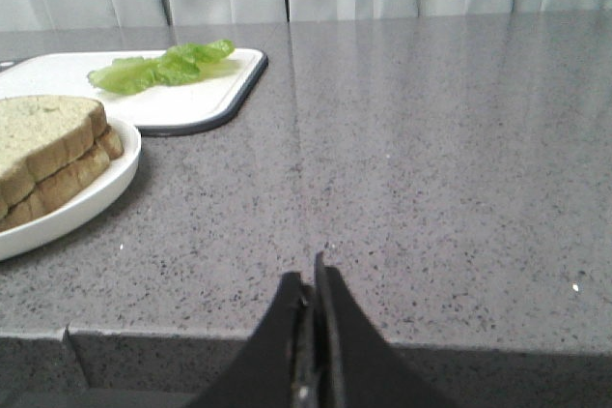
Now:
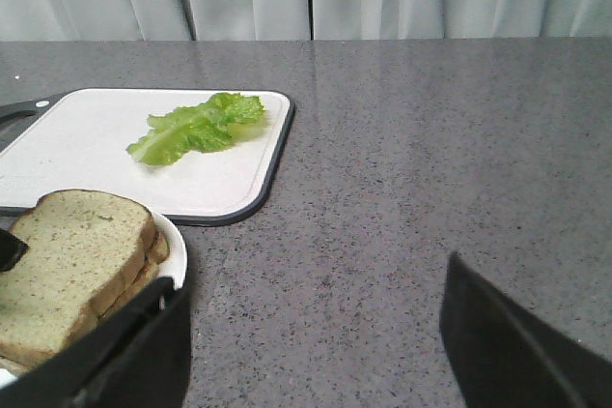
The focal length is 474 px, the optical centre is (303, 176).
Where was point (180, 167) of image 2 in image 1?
[144, 96]
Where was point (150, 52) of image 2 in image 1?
[124, 33]
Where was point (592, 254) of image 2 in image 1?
[580, 137]
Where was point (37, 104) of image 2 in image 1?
[1, 64]
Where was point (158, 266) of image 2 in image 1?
[110, 161]
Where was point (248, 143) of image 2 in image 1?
[217, 79]
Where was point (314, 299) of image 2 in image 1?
[281, 180]
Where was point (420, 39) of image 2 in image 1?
[395, 17]
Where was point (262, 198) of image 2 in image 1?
[228, 113]
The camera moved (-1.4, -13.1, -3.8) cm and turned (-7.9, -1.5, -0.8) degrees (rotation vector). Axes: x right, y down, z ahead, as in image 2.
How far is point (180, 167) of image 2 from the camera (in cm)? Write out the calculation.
Same point in image 1: (144, 96)
Lens distortion: small
Corrected for the turn = (144, 96) rotated by (7.9, 1.5, 0.8) degrees = (154, 26)
Disparity in y = 26 - 167 = -141 px
Pixels from centre = 26 - 176 = -150 px
Depth = (focal length * move down - pixels from centre * move ahead) / disparity = (474 * (-13.1) - (-150) * (-3.8)) / (-141) = (-6209.4 - 570) / (-141) = -6779.4 / (-141) = 48.1 cm
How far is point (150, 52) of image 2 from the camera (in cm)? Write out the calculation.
Same point in image 1: (124, 33)
Lens distortion: small
Corrected for the turn = (124, 33) rotated by (7.9, 1.5, 0.8) degrees = (131, -43)
Disparity in y = -43 - 52 = -95 px
Pixels from centre = -43 - 176 = -219 px
Depth = (focal length * move down - pixels from centre * move ahead) / disparity = (474 * (-13.1) - (-219) * (-3.8)) / (-95) = (-6209.4 - 832.2) / (-95) = -7041.6 / (-95) = 74.1 cm
